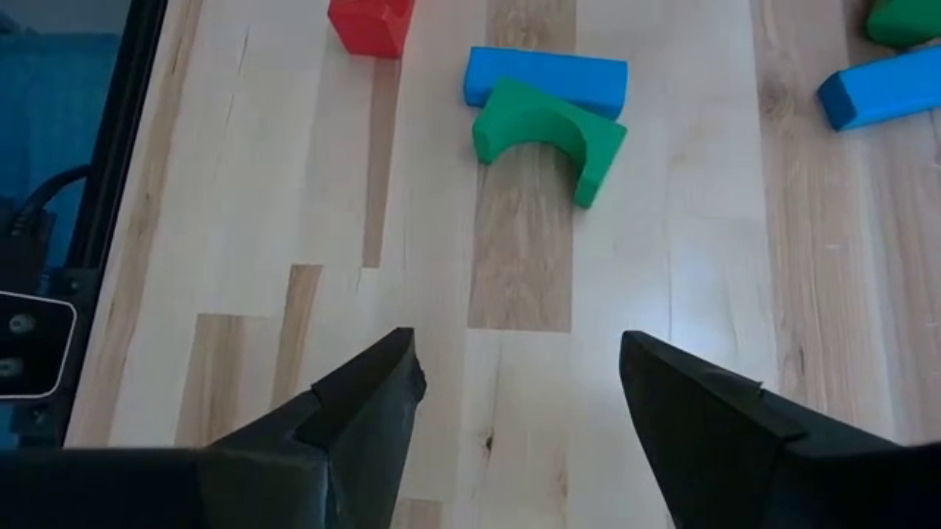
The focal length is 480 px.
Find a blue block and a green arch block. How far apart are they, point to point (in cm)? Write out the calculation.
Blue block: at (582, 80), depth ~ 22.1 cm
Green arch block: at (527, 116), depth ~ 21.1 cm
Offset in the image plane ~ 3.4 cm
Depth offset = 22.1 - 21.1 = 1.0 cm
Distance = sqrt(offset in the image plane**2 + depth offset**2) = sqrt(3.4**2 + 1.0**2) = 3.5 cm
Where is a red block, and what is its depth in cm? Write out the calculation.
Location: (380, 34)
Opposite edges: (335, 29), (408, 29)
Apparent span = 408 - 335 = 73 px
Physical span ~ 3.6 cm
Distance from the camera = focal length * physical span / apparent span = 480 * 3.6 / 73 = 23.7 cm
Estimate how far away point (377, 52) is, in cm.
24.7
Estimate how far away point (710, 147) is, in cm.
22.4
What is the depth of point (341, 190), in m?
0.236
